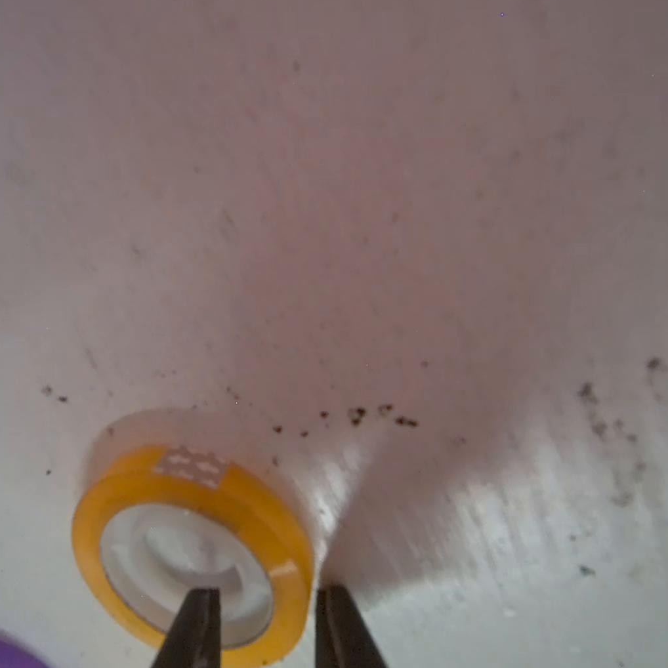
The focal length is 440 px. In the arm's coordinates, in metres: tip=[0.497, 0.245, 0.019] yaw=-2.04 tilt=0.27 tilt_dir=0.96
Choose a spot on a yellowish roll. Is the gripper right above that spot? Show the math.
Yellowish roll: at (182, 523)
Going straight down, the gripper lands at: (283, 615)
Offset right in the picture ≈ -0.022 m
Offset up in the picture ≈ 0.019 m
Picture right, in the arm's axes = (cos(yaw), sin(yaw)) = (cos(-2.04), sin(-2.04)) = (-0.452, -0.892)
Picture up, in the arm's axes = (-sin(yaw), cos(yaw)) = (0.892, -0.452)
Move = offset right × picture right + offset up × picture up = -0.022 × (-0.452, -0.892) + 0.019 × (0.892, -0.452) = (0.027, 0.011) m
Target = tip + move = (0.497, 0.245) + (0.027, 0.011) = (0.524, 0.256) m
Distance to move = √(0.027² + 0.011²) = 0.029 m
Lined up (within 0.02 m)? 0.029 ≥ 0.02, so no
